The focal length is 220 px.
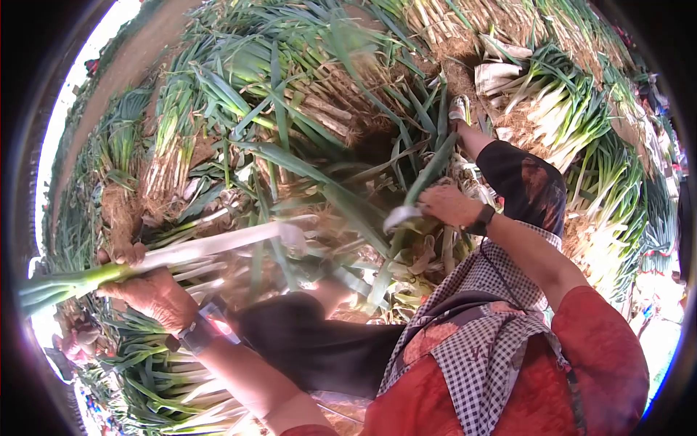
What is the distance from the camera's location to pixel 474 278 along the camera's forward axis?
0.40m

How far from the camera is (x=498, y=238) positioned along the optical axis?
0.35m

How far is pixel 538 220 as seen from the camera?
13.25 inches

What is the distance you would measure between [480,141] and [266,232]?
1.986 feet

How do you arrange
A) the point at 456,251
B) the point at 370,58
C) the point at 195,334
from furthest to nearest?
the point at 370,58
the point at 456,251
the point at 195,334

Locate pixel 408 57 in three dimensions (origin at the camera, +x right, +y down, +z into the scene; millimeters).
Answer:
(219, -738, 712)

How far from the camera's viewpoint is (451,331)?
0.31 metres

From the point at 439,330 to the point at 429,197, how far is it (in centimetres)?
27.0

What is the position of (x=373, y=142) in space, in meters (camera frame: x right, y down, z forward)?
(0.050, -0.264, 0.624)

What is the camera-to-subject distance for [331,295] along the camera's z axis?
627 mm

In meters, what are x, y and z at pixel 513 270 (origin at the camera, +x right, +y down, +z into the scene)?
(0.308, 0.075, 0.355)

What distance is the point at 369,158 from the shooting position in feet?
2.07

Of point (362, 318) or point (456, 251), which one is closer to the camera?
point (456, 251)

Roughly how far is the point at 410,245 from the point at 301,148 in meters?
0.43

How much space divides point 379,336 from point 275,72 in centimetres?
81.1

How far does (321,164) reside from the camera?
62.7 cm

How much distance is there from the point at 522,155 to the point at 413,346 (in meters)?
0.46

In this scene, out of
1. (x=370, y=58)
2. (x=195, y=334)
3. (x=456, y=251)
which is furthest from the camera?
(x=370, y=58)

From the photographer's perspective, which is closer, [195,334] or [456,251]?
[195,334]

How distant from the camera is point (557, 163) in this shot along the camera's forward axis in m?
0.59

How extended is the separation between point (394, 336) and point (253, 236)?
0.971 feet

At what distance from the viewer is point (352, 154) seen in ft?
2.10
